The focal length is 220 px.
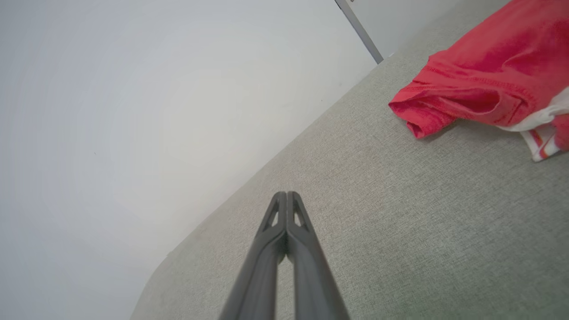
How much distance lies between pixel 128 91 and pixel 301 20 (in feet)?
1.57

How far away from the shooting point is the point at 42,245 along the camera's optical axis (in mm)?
774

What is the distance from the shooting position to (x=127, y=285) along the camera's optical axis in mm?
963

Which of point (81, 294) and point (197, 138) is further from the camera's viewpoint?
point (81, 294)

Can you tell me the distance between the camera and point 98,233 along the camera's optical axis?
77.7 cm

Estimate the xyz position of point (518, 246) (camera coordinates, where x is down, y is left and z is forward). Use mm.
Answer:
(51, -138, 121)

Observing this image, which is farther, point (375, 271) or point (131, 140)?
point (131, 140)

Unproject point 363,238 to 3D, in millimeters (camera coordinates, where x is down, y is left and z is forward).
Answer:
(71, -72, 195)

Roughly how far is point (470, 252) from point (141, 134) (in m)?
0.74

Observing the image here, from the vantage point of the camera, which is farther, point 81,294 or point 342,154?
point 81,294

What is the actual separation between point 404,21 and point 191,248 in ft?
2.44

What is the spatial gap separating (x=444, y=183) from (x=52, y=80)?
0.83 m

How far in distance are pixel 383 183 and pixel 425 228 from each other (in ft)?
0.19

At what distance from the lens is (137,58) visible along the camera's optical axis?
532mm

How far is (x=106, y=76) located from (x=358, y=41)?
64.9 cm

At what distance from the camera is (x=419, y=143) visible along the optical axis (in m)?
0.21

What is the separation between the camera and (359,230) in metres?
0.20

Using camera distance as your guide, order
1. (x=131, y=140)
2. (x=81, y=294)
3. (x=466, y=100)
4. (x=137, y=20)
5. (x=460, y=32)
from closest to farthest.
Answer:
(x=466, y=100) → (x=460, y=32) → (x=137, y=20) → (x=131, y=140) → (x=81, y=294)

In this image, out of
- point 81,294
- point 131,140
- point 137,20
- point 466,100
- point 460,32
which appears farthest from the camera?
point 81,294

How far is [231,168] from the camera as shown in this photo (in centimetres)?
71.4

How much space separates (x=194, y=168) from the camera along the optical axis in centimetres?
70.1

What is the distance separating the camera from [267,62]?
56.5cm

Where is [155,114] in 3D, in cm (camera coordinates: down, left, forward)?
(-12.3, 35.7, 60.7)
